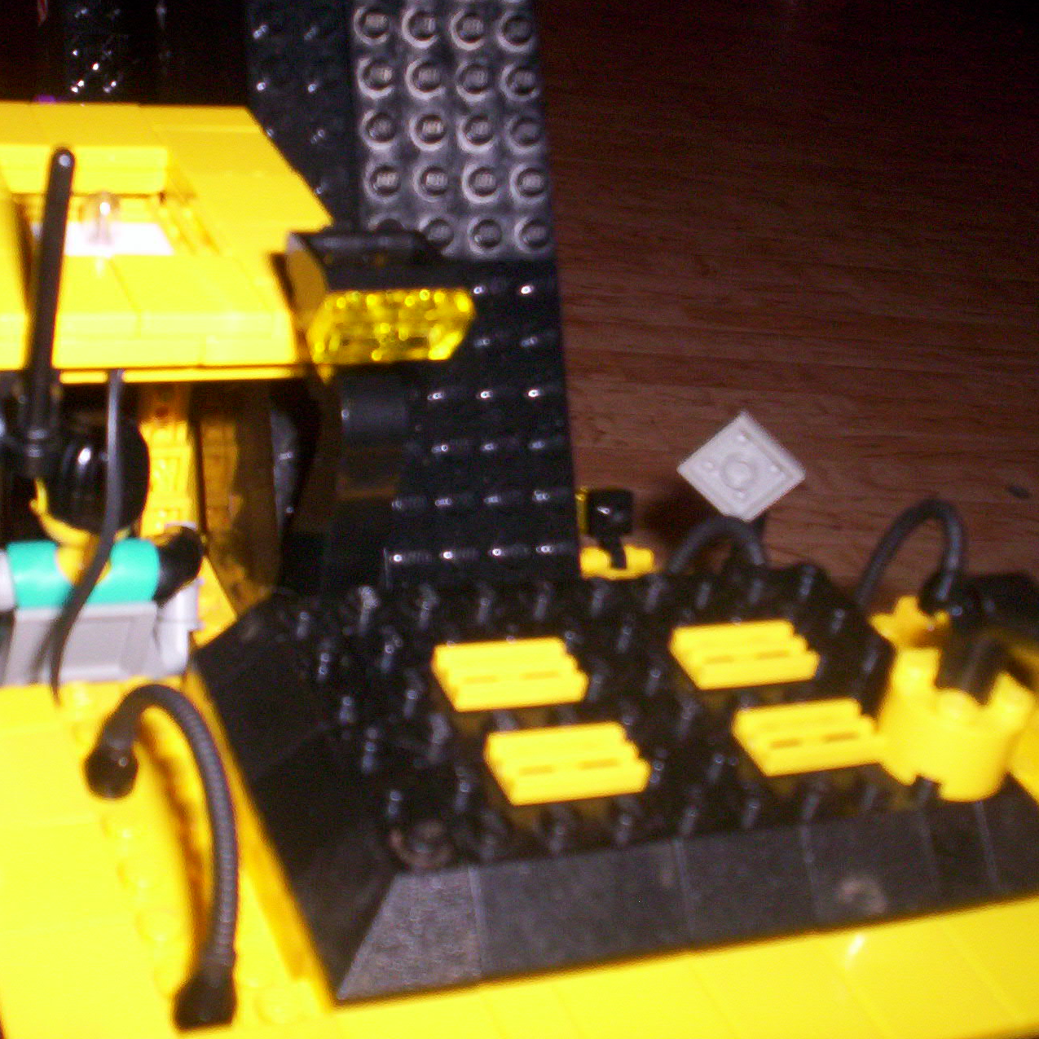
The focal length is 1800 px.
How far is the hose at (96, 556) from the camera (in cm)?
20.7
